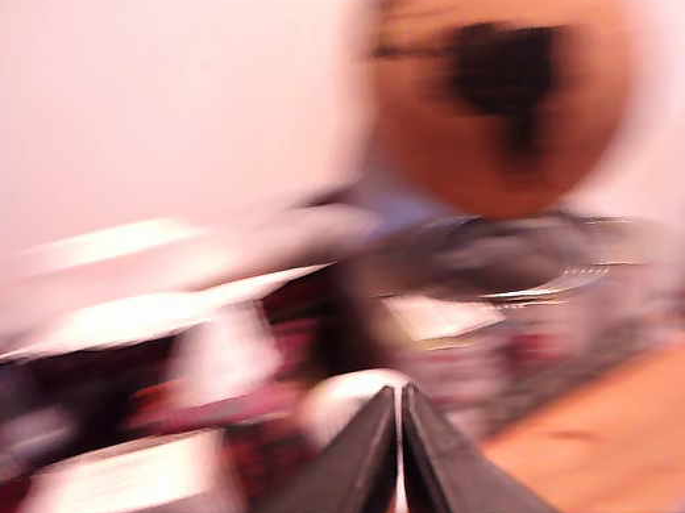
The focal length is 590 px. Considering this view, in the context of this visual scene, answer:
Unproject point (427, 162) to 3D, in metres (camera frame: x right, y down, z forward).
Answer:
(0.065, -0.072, 0.451)

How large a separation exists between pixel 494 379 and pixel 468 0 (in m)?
0.303

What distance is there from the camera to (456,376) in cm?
48.3

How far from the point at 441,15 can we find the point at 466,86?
51 mm

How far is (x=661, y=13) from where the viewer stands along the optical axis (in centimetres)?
75.0

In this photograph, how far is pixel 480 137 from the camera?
1.404 ft

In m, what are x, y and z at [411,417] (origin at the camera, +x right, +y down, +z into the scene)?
(0.013, 0.030, 0.111)

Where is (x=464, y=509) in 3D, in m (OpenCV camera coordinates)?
(0.016, 0.034, 0.079)

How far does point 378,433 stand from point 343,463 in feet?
0.041

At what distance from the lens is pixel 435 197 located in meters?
0.471

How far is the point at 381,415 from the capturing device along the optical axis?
113mm

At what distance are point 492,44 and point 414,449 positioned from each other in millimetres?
366

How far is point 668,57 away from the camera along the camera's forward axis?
2.547 ft

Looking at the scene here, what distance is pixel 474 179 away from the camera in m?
0.447

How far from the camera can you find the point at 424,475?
95 millimetres

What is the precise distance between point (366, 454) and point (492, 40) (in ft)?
1.232

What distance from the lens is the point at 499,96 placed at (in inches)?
16.42
